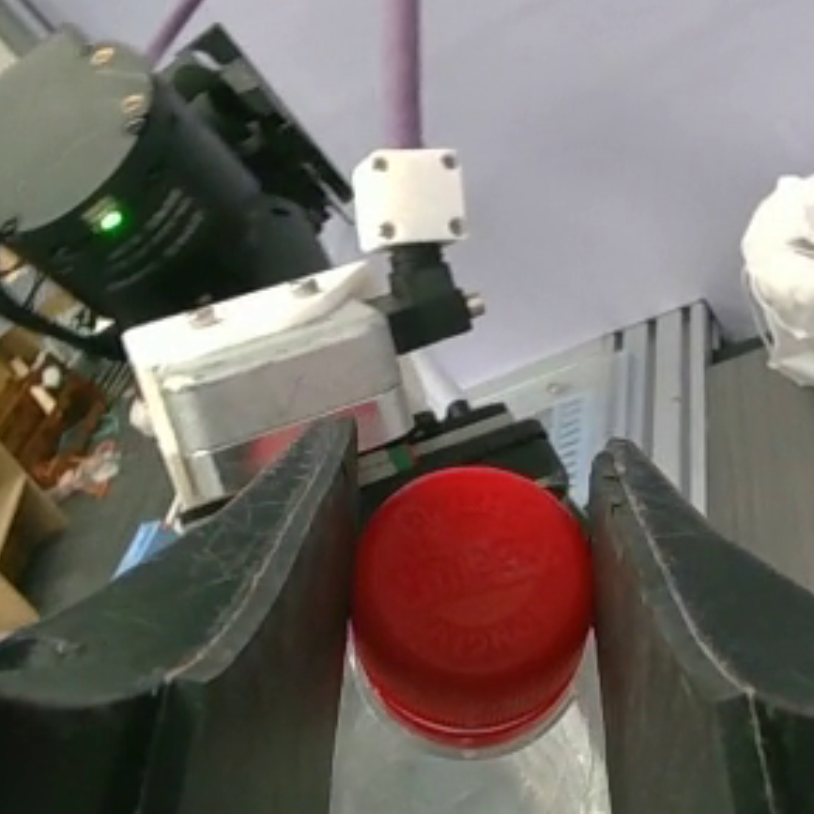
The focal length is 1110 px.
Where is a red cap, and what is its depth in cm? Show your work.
Pixel: (474, 561)
Endpoints: (471, 468), (471, 744)
Apparent size = 744 - 468 = 276 px
Real size: about 3.3 cm
Distance from the camera = focal length * real size / apparent size = 1110 * 3.3 / 276 = 13.3 cm
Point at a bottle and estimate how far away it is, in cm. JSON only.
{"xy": [494, 725], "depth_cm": 13.2}
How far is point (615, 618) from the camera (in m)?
0.113
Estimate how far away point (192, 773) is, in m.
0.067
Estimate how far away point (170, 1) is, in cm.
76.6
